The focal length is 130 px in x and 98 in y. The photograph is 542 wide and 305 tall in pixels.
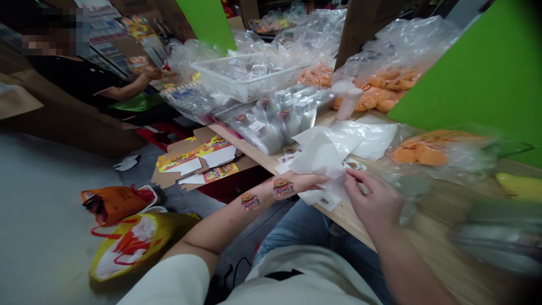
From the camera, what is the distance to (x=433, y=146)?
368 mm

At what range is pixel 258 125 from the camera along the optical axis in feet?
1.262

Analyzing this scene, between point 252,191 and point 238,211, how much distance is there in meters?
0.050

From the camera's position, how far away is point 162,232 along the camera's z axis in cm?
72.5

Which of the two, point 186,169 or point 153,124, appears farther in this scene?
point 153,124

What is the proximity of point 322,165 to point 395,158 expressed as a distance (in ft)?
1.197

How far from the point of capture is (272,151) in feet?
1.666

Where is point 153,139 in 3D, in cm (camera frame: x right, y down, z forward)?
(-127.3, -16.9, 140.7)

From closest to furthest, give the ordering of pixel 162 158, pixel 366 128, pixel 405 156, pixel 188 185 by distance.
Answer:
pixel 405 156, pixel 366 128, pixel 188 185, pixel 162 158

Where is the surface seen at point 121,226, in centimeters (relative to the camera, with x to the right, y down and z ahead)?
(-94.4, 61.4, 82.2)

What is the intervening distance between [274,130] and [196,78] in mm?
1070

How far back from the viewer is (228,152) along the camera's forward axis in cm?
75.0

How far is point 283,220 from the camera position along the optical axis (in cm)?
47.8

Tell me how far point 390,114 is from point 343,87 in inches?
9.95

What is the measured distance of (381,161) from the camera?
1.493 ft

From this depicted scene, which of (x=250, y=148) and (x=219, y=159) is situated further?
(x=219, y=159)

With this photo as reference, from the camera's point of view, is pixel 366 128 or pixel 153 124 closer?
pixel 366 128

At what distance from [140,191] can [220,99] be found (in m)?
1.364

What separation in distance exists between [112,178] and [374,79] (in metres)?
2.567

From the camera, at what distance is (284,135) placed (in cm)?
46.5

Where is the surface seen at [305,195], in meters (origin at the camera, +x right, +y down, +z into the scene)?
(0.093, 0.173, 0.399)

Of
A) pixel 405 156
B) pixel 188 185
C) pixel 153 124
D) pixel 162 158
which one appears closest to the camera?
pixel 405 156

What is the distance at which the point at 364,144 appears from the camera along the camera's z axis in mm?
487
